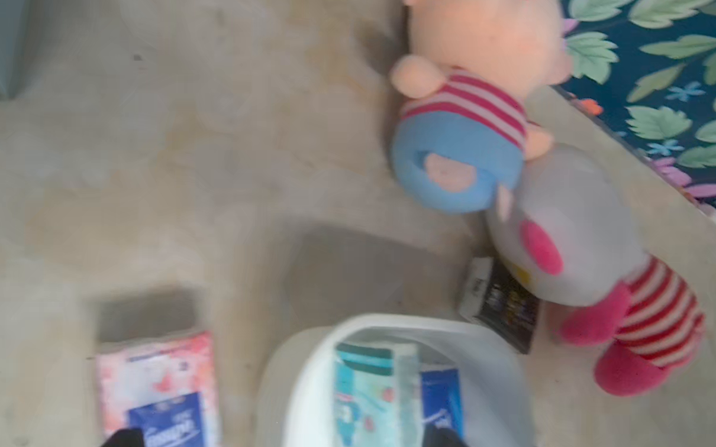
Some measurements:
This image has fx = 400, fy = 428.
Of the pair the surface at (617, 389) and the surface at (676, 17), the one farther out is the surface at (676, 17).
Of the surface at (90, 446) and the surface at (643, 116), the one farther from the camera is the surface at (643, 116).
In camera coordinates, the surface at (14, 213) has a depth of sixteen centimetres.
Looking through the camera, the surface at (491, 55) is about twenty-seven centimetres away.
Measured from the camera, the surface at (658, 424) is forty-eight centimetres away.
